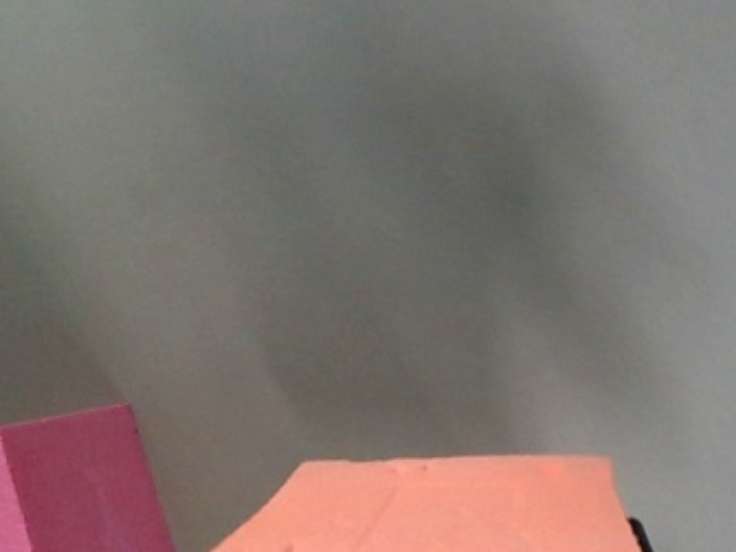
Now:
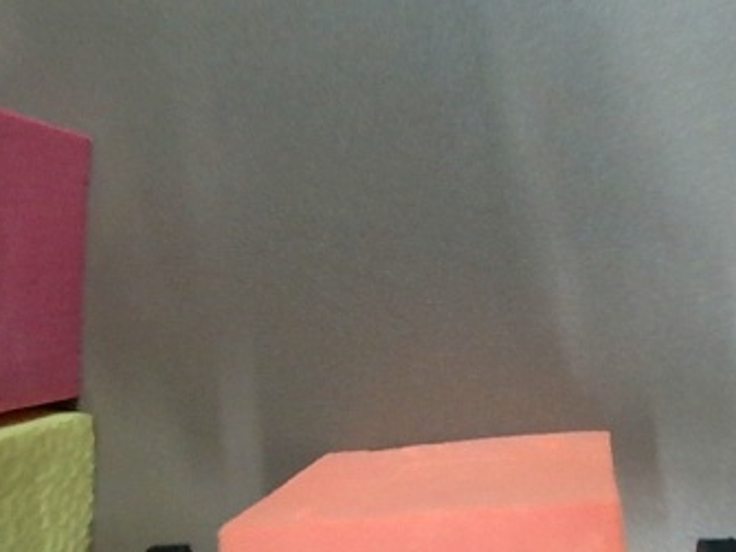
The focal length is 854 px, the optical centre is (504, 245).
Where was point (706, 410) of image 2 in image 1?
[551, 433]
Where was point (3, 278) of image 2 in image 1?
[101, 511]
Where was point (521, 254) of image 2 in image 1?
[403, 376]
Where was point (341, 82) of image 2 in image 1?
[259, 310]
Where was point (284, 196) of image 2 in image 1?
[252, 395]
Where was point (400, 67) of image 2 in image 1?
[290, 287]
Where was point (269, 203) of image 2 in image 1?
[245, 402]
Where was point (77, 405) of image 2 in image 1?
out of view
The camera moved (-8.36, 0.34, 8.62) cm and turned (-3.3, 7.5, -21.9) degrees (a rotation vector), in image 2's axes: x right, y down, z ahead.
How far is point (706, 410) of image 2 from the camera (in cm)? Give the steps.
In image 1: (551, 433)
Lens distortion: small
Without the rotation = (551, 433) rotated by (3.3, -7.5, 21.9) degrees = (378, 367)
Shift in x = 378 - 706 = -328 px
Pixels from centre = 378 - 504 = -126 px
Depth = (focal length * move right - pixels from centre * move ahead) / shift = (854 * (-8.36) - (-126) * 8.62) / (-328) = (-7139.44 - (-1086.12)) / (-328) = -6053.32 / (-328) = 18.5 cm
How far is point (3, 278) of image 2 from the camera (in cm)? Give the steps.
In image 1: (101, 511)
Lens distortion: small
Without the rotation = (101, 511) rotated by (3.3, -7.5, 21.9) degrees = (-106, 276)
Shift in x = -106 - 3 = -109 px
Pixels from centre = -106 - 504 = -610 px
Depth = (focal length * move right - pixels from centre * move ahead) / shift = (854 * (-8.36) - (-610) * 8.62) / (-109) = (-7139.44 - (-5258.2)) / (-109) = -1881.24 / (-109) = 17.3 cm
